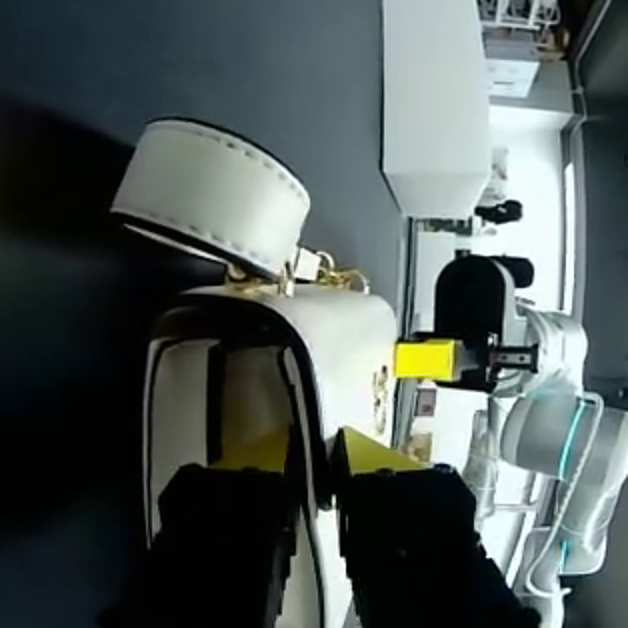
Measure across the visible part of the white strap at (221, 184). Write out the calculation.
Actual size ≈ 2.4 cm
Endpoints: (196, 244), (243, 136)
Apparent size = √((243 − 196)² + (244 − 136)²) = 118 px
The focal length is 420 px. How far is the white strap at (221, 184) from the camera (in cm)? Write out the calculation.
Depth = focal length × actual size ÷ apparent size = 420 × 2.4 ÷ 118 = 8.5 cm
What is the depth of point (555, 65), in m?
4.529
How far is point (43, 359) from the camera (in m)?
0.082
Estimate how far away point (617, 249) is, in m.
3.863
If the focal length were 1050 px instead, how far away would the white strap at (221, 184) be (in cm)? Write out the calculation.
Depth = focal length × actual size ÷ apparent size = 1050 × 2.4 ÷ 118 = 21.4 cm
